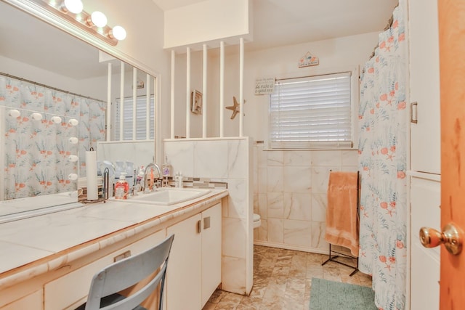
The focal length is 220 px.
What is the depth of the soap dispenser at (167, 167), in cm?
192.4
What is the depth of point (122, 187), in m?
1.394
